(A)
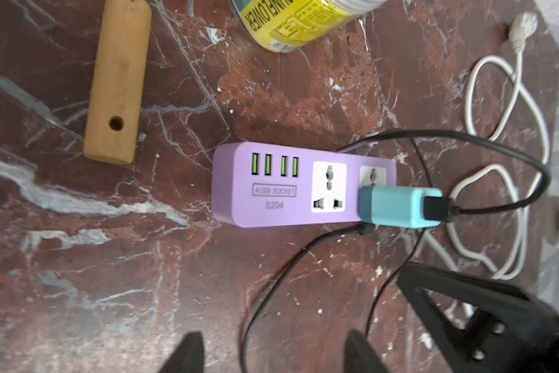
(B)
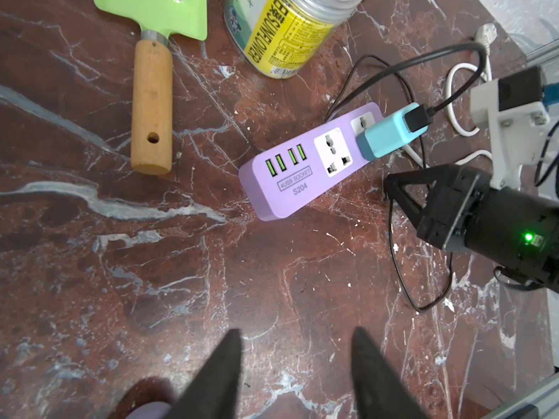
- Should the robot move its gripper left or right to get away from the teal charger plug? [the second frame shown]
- Left
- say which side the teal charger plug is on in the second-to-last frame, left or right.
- Right
